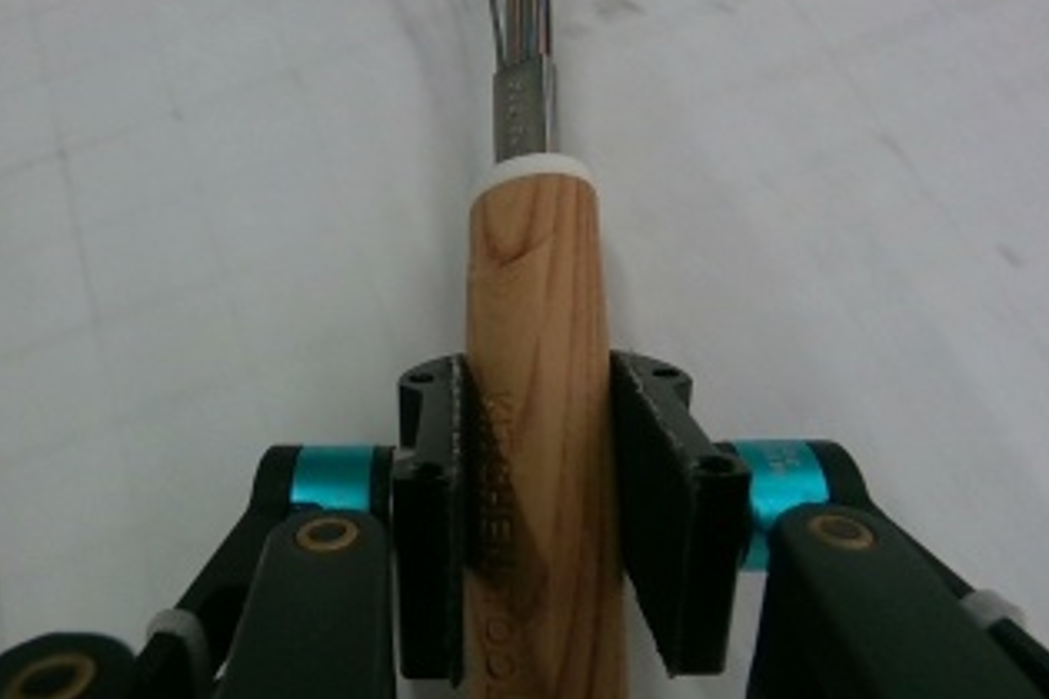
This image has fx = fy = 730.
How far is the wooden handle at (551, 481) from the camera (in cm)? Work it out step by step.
Real span: about 1.4 cm
Opposite edges: (478, 484), (611, 479)
Apparent span = sqrt((611 - 478)^2 + (484 - 479)^2) = 133 px
Distance from the camera = focal length * real span / apparent span = 730 * 1.4 / 133 = 7.7 cm
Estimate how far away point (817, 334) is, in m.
0.114
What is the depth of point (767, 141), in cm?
12.7
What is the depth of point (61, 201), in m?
0.135
